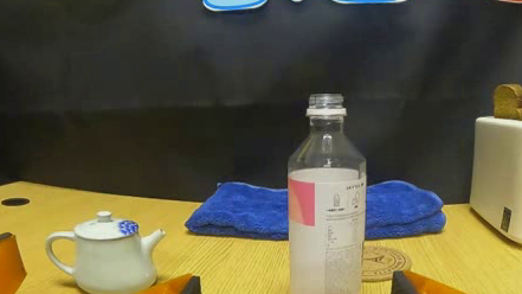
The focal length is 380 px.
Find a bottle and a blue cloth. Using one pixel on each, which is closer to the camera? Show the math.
Bottle: pixel (324, 170), depth ≈ 25.3 cm
Blue cloth: pixel (240, 211), depth ≈ 49.2 cm
Comparison: 25.3 < 49.2
Closer: bottle
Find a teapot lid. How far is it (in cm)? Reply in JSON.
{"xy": [104, 229], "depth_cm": 28.0}
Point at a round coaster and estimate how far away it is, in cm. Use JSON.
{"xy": [388, 261], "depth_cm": 37.1}
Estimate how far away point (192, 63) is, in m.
0.61
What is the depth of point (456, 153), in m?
0.59
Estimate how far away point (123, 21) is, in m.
0.62
